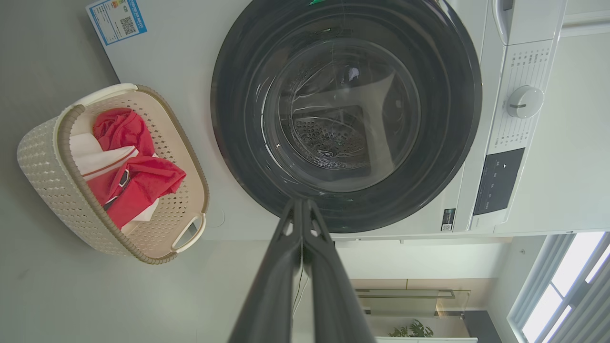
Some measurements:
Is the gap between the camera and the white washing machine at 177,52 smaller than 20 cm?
nope
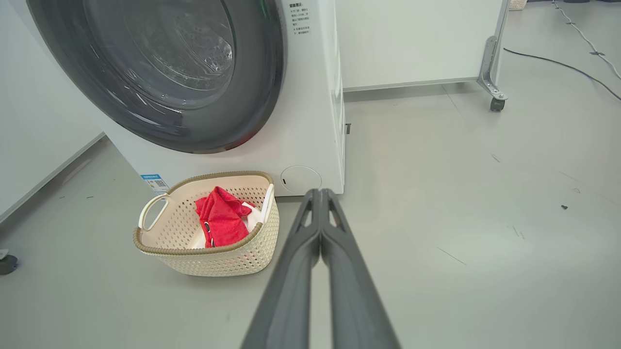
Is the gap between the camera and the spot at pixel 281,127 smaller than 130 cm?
yep
